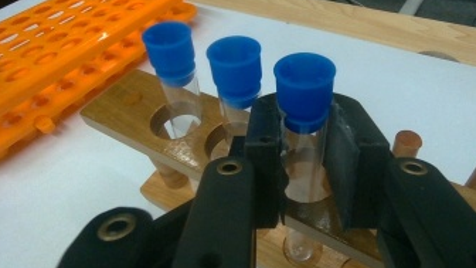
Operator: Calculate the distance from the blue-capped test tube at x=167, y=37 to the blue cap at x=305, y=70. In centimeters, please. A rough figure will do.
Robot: The estimated distance from the blue cap at x=305, y=70 to the blue-capped test tube at x=167, y=37 is 5 cm.
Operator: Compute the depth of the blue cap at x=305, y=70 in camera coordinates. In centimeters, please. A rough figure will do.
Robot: Along the camera's viewing axis, the blue cap at x=305, y=70 is 7 cm out.
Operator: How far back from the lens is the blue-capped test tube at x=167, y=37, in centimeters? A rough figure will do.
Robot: The blue-capped test tube at x=167, y=37 has a depth from the camera of 10 cm.
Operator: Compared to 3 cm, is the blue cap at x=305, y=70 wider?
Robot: no
